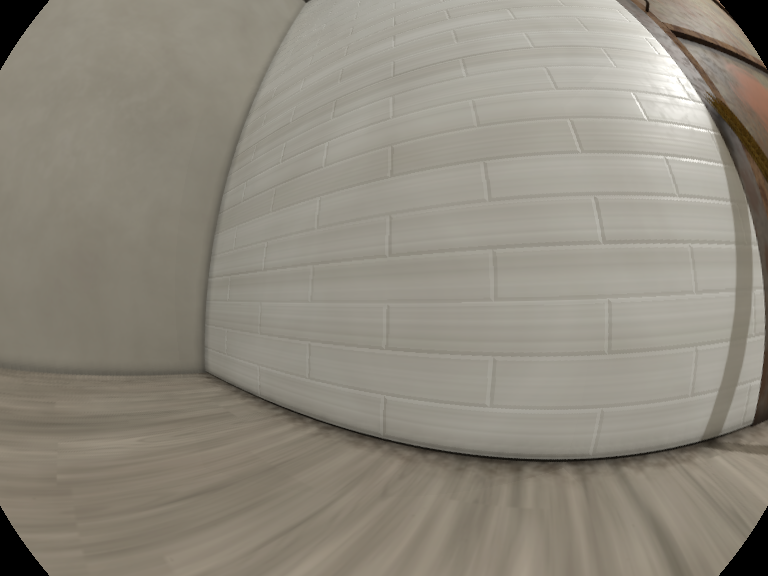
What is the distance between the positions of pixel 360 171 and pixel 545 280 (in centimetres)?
40.2

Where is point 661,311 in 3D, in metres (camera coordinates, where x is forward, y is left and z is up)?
(0.231, -0.398, -0.034)

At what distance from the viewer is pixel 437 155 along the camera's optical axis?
1.417 feet

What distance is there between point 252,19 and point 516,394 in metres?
1.81

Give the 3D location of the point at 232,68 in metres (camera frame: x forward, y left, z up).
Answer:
(0.741, 0.659, 0.954)

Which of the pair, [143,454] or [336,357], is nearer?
[143,454]

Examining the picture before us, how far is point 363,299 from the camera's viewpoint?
0.47 meters

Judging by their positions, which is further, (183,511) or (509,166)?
(509,166)

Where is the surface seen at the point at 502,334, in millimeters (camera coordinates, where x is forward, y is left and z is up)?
(350, -169, -66)

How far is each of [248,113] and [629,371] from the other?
1416 mm

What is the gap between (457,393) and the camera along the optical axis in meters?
0.37

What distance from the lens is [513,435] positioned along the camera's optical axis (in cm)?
31.7

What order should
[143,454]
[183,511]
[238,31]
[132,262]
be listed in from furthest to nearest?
[238,31]
[132,262]
[143,454]
[183,511]

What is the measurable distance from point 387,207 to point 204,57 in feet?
3.57

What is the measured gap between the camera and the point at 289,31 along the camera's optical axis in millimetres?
950

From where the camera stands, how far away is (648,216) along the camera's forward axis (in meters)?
0.25

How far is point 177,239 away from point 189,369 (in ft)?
1.40

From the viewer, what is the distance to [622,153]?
271 mm

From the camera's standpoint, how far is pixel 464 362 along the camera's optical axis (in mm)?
370

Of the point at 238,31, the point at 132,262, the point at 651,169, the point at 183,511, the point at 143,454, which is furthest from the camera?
the point at 238,31

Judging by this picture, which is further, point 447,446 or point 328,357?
point 328,357

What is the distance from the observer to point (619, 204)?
27.6 cm

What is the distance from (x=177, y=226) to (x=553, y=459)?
1.10 metres
